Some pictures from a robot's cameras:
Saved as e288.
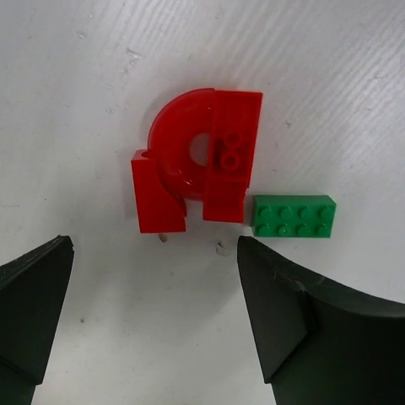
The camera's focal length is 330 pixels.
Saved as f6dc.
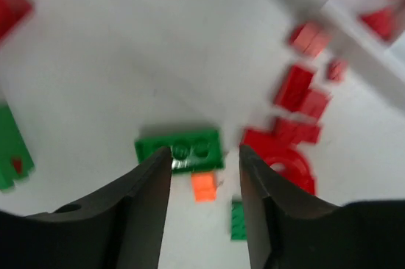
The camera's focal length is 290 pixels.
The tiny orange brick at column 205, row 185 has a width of 1.8 cm.
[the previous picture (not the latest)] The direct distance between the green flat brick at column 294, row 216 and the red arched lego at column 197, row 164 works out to 4.5 cm.
